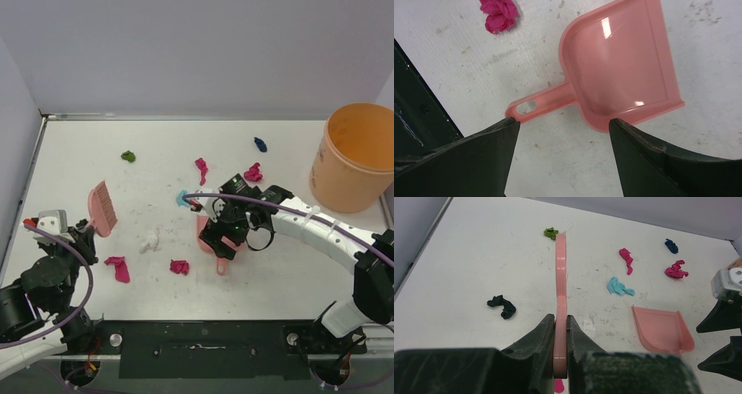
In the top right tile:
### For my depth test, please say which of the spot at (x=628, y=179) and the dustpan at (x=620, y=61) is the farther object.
The dustpan at (x=620, y=61).

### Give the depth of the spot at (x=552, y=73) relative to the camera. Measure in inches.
8.9 in.

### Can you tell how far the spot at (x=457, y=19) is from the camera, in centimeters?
21.0 cm.

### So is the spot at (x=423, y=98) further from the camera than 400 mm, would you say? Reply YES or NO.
NO.

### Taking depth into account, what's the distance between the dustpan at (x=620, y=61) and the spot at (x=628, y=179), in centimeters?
14.8 cm.

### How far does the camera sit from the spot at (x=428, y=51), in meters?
0.225 m.

